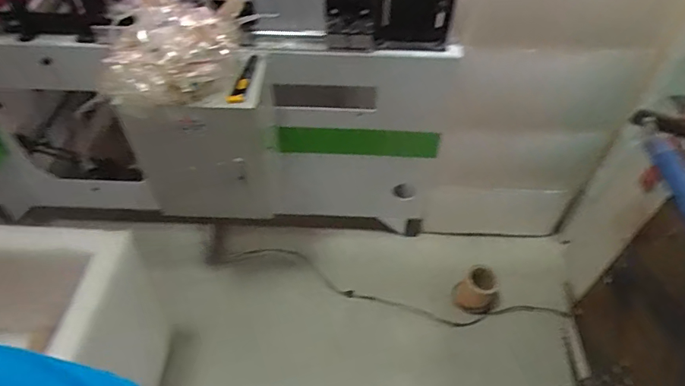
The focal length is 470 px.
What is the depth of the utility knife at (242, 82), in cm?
102.1
